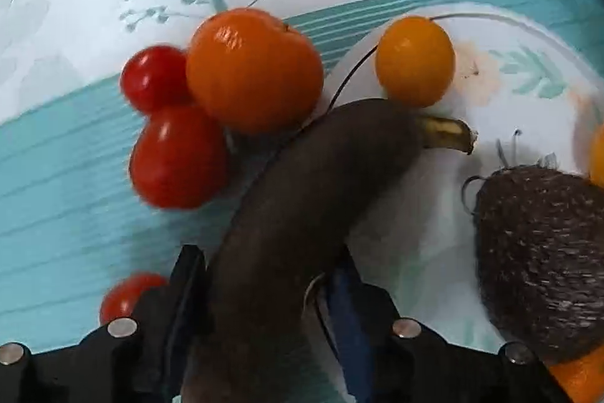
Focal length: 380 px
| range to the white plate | 14 cm. |
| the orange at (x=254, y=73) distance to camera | 11 cm. |
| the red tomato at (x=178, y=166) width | 3 cm. |
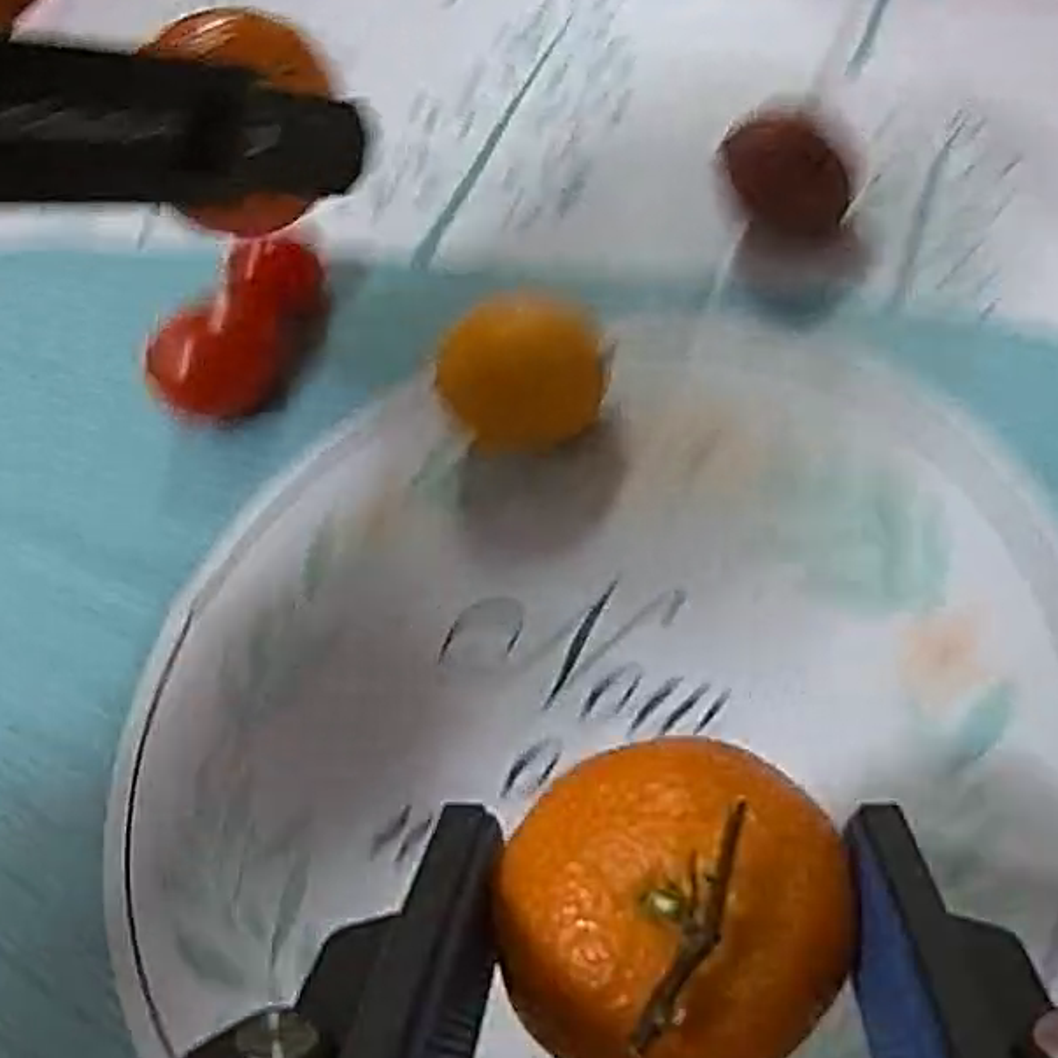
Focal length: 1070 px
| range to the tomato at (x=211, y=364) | 24 cm. |
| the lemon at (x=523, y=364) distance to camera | 21 cm. |
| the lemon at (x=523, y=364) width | 3 cm. |
